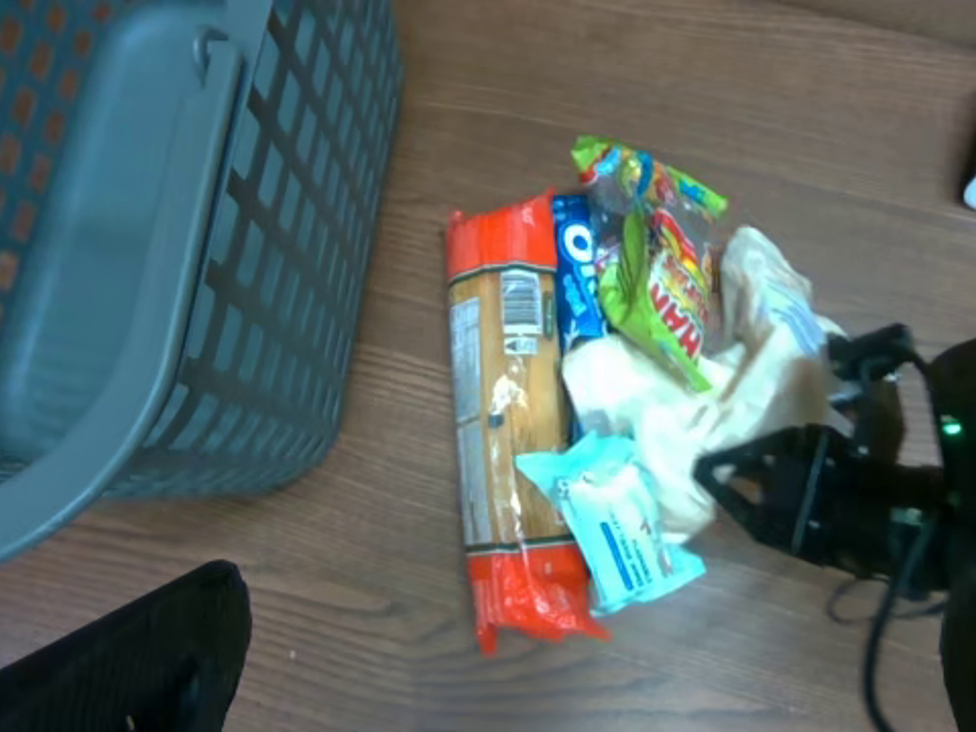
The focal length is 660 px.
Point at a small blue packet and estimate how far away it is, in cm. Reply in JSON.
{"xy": [592, 478], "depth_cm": 40.2}
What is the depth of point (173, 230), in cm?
21.9
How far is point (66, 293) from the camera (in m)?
0.481
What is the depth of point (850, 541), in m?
0.325
